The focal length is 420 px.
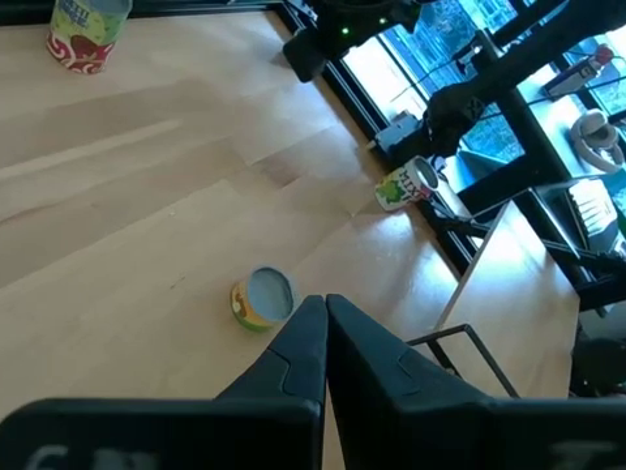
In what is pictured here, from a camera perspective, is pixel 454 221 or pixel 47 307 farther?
pixel 454 221

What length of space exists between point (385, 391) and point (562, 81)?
1.477 metres

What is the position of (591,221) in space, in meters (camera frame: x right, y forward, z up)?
(0.712, 1.134, 0.035)

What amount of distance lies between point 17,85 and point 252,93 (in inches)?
12.45

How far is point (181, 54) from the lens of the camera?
22.13 inches

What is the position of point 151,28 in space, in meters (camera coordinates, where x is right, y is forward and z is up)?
(-0.214, 0.545, 0.274)

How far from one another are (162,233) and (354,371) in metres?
0.389

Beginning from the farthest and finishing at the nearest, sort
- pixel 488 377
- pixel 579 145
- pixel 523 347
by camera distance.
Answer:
pixel 579 145
pixel 523 347
pixel 488 377

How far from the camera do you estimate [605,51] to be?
4.056 ft

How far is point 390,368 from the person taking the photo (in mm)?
67

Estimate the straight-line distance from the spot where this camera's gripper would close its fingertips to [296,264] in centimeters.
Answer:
42.5

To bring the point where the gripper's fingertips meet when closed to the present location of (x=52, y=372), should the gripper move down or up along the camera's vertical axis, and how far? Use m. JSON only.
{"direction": "down", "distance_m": 0.087}

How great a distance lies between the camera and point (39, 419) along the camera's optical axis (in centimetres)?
3.3

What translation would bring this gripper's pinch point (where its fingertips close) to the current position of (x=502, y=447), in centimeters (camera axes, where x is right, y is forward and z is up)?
(1.5, -7.3, 0.2)

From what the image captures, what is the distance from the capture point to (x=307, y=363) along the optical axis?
6.8cm

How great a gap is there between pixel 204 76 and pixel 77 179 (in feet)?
0.847

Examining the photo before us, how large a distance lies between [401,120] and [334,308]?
79.2cm

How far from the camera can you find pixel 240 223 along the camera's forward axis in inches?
19.74

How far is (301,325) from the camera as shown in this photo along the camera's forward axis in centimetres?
8.5

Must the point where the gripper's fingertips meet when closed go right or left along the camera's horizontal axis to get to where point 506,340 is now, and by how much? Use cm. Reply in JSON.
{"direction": "right", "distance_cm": 21.5}

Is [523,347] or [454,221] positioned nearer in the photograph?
[523,347]

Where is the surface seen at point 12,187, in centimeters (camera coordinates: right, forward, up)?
(-26.2, 34.6, 4.2)

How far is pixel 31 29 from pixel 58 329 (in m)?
0.325

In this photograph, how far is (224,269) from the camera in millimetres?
458

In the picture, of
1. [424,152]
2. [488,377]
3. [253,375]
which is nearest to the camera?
[253,375]

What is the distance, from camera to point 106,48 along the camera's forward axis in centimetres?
43.1

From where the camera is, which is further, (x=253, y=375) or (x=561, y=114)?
(x=561, y=114)
